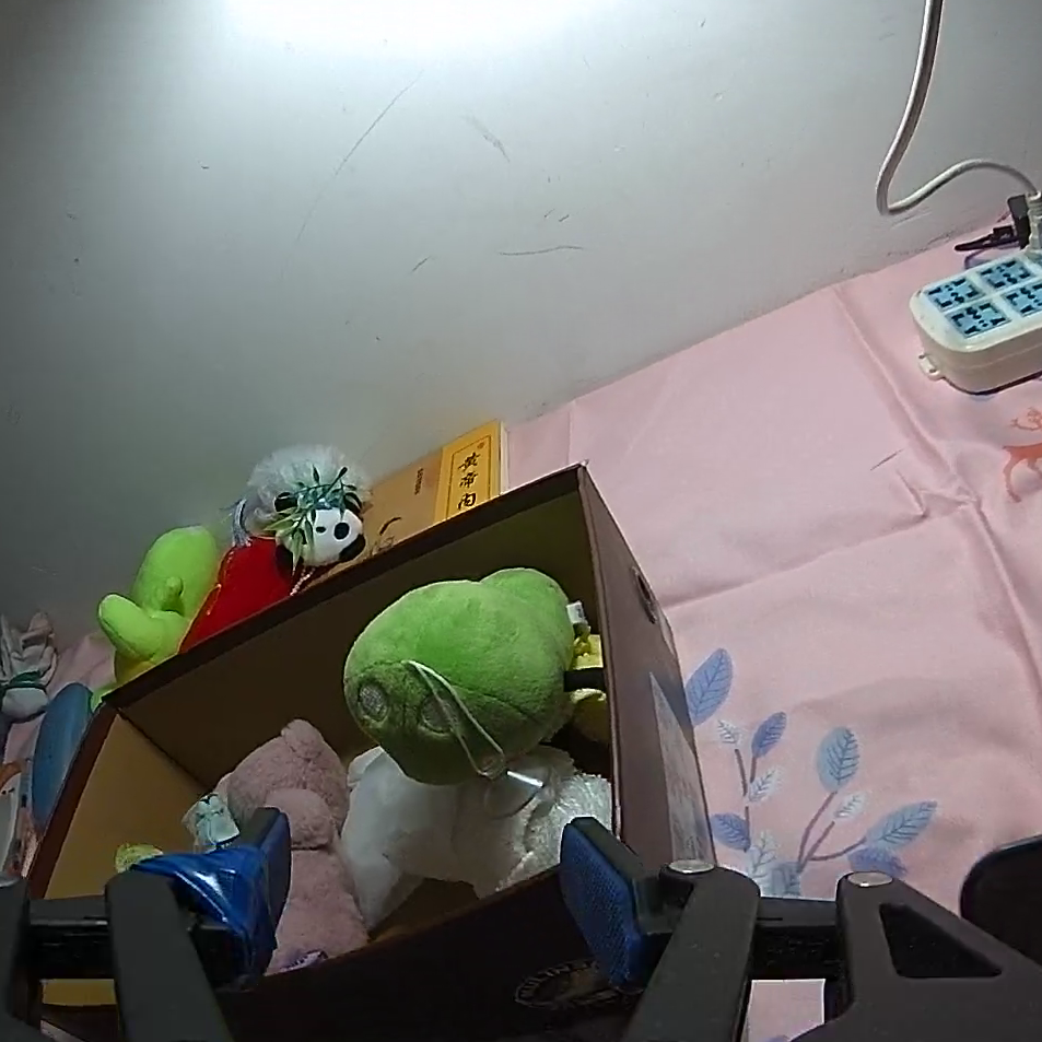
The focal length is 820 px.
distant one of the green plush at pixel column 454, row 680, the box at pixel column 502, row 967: the green plush
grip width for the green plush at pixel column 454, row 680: 0.087 m
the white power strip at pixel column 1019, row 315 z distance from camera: 0.356 m
